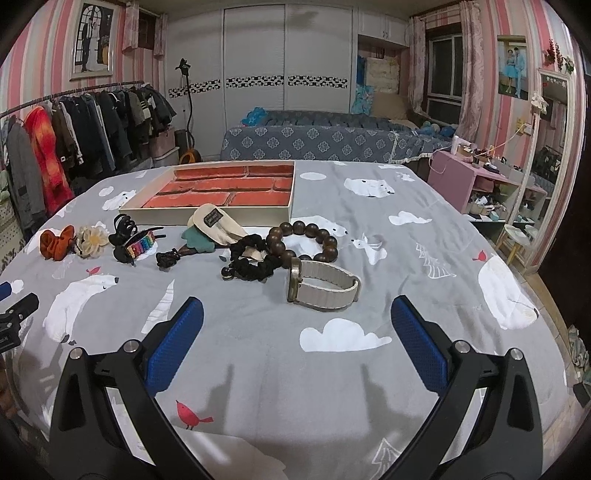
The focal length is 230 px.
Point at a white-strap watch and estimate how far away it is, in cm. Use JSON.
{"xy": [318, 297], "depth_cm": 20.5}
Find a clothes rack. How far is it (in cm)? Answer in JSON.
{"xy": [136, 82], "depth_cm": 169.8}
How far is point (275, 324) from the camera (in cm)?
20.1
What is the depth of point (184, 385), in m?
0.14
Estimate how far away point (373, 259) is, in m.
0.28
